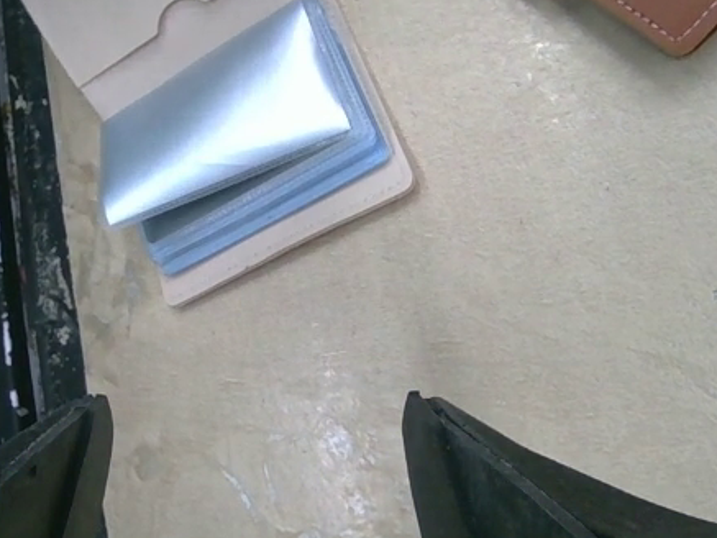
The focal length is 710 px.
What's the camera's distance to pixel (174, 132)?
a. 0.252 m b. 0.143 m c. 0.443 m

a.

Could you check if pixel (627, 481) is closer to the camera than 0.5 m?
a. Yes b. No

a.

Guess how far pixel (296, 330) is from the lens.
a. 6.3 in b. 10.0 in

b.

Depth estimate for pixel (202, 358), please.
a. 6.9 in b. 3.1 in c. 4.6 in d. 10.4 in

d.

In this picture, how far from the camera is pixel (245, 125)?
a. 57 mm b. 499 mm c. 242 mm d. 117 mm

c.

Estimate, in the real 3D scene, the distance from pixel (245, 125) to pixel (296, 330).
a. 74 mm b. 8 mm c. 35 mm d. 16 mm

a.

